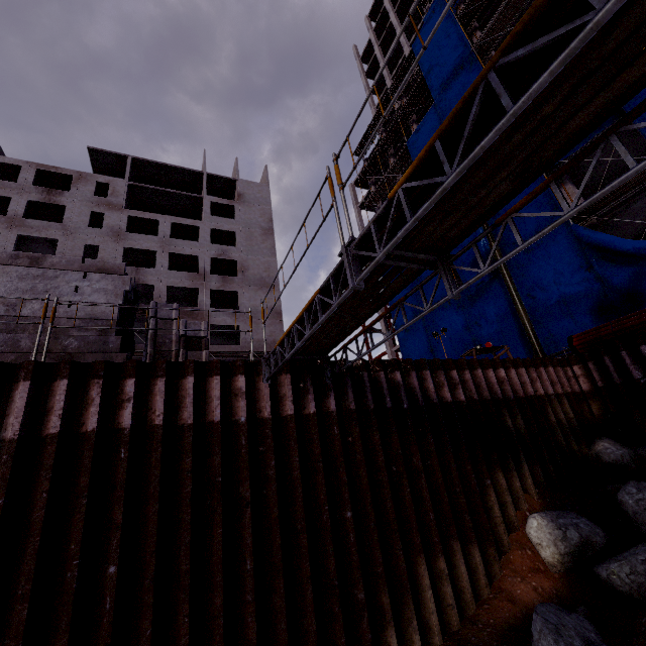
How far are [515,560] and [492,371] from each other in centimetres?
470

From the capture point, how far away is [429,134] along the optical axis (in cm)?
2753

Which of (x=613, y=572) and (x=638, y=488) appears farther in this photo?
(x=638, y=488)

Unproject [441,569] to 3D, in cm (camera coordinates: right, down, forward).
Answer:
(247, 514, 672)

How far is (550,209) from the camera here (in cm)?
1827

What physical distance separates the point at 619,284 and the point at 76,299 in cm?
2096

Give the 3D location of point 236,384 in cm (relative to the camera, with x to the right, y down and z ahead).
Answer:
(-179, 127, 670)

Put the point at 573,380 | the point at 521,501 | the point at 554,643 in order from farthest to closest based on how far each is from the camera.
1. the point at 573,380
2. the point at 521,501
3. the point at 554,643

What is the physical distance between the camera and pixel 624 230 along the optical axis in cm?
1864

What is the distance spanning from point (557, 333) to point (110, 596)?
2082 centimetres

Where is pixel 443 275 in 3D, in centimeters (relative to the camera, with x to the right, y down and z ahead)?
(159, -63, 427)

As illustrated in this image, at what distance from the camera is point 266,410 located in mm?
6656

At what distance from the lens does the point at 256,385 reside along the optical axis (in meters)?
6.91

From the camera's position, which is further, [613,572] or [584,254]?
[584,254]

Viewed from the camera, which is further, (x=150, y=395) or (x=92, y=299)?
(x=92, y=299)

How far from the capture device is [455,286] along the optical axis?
420 cm

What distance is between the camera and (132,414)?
5.71 meters

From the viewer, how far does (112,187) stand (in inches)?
1334

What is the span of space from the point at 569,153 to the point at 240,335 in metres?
28.5

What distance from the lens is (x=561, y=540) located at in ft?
22.5

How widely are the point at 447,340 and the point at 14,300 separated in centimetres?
2422

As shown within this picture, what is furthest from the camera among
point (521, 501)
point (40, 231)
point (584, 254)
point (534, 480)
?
point (40, 231)

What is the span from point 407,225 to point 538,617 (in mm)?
6275
